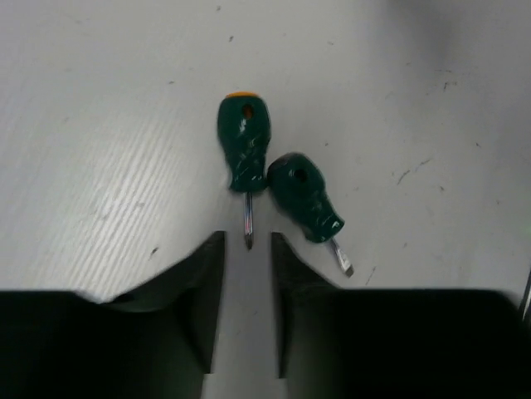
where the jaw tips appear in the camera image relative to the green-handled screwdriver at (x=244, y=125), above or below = below
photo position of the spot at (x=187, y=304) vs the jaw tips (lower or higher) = lower
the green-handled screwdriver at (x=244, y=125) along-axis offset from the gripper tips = 7 centimetres
